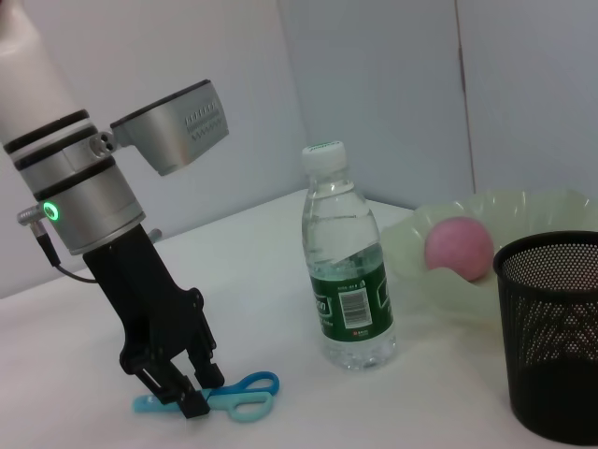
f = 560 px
Which is the closer of the two, the surface at <442, 59> or the surface at <388, 390>?
Answer:
the surface at <388, 390>
Compute the depth of the surface at <177, 111> in camera coordinates.
Answer:
35.3cm
Guess how far the surface at <383, 383> is from the lens.
Answer:
43.0cm
How distant is the surface at <373, 190> from the surface at <388, 390>?
Answer:
47.4cm
What's the depth to the surface at <373, 190>?
Answer:
85.9cm
